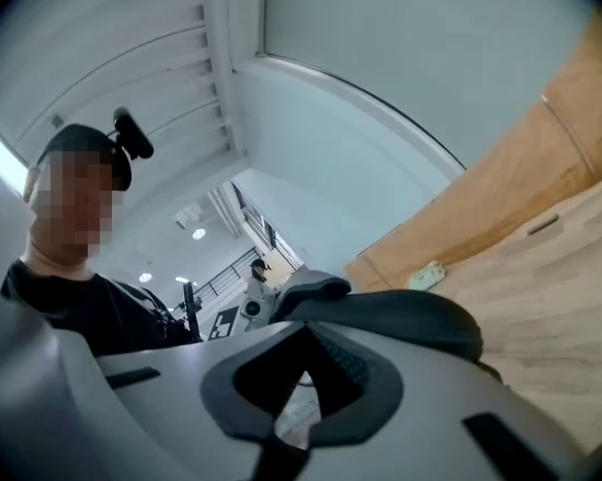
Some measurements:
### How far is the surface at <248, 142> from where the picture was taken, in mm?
1537

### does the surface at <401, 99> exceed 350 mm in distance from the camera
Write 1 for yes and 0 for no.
1

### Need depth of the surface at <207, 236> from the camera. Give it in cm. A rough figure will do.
434

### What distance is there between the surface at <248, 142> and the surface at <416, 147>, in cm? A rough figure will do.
158

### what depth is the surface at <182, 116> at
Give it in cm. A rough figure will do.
108

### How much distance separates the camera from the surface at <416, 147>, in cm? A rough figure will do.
52

